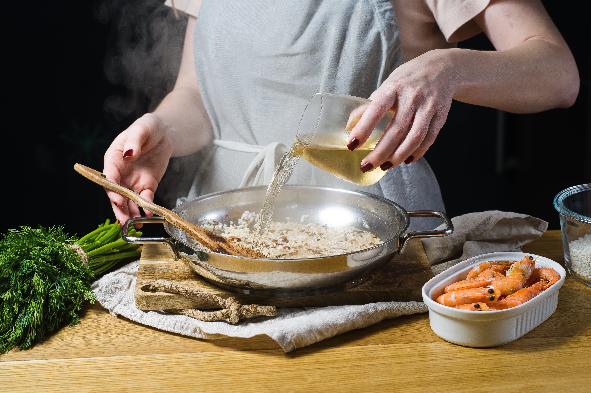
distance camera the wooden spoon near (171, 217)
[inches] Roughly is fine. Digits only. 31
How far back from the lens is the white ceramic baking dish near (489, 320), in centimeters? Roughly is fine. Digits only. 65
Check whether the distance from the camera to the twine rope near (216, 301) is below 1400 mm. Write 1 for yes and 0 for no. 1
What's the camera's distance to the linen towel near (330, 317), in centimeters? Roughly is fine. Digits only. 70
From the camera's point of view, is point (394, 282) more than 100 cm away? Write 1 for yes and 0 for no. 0
